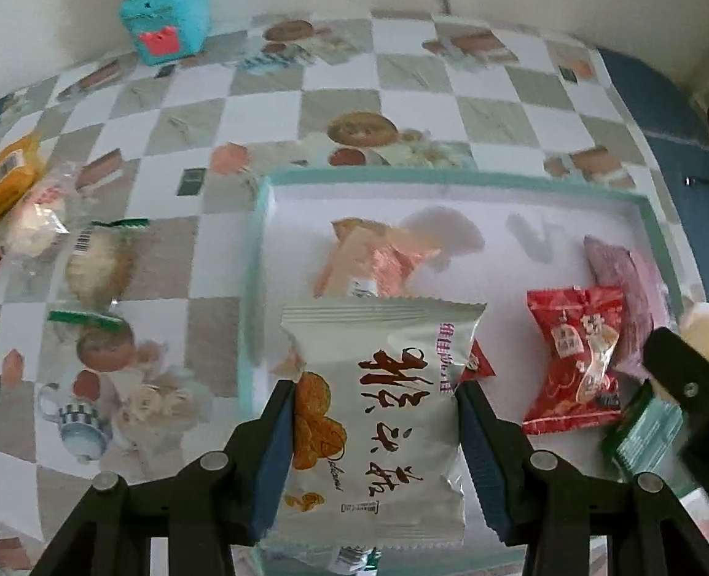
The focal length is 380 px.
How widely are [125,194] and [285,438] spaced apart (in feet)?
0.837

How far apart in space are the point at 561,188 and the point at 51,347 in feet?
1.290

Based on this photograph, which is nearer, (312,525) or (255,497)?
(255,497)

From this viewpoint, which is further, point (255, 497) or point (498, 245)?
point (498, 245)

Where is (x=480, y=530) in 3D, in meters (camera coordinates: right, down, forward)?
(0.072, 0.141, 0.178)

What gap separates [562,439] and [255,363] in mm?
191

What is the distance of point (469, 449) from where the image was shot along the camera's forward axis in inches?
3.86

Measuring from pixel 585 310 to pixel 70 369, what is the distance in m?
0.337

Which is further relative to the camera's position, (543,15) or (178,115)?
(543,15)

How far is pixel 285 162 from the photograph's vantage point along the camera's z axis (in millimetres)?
265

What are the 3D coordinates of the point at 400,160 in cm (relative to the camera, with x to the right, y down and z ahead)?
(3.3, -9.5, 26.8)

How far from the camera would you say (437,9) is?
353 millimetres

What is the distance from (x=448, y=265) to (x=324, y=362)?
147 mm

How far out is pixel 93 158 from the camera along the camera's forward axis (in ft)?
0.889

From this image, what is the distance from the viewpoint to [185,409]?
0.202m

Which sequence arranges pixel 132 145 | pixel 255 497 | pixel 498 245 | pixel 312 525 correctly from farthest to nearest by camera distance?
1. pixel 132 145
2. pixel 498 245
3. pixel 312 525
4. pixel 255 497

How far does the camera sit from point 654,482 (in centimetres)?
5.6

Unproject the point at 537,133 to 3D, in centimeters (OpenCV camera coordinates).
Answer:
(16.0, -13.8, 28.6)

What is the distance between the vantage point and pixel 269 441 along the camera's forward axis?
85 mm

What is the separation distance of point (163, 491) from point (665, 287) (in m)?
0.284

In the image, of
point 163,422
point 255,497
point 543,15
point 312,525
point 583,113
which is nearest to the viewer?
point 255,497

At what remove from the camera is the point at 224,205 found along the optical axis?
0.251 metres

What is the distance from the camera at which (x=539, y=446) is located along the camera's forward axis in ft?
0.638
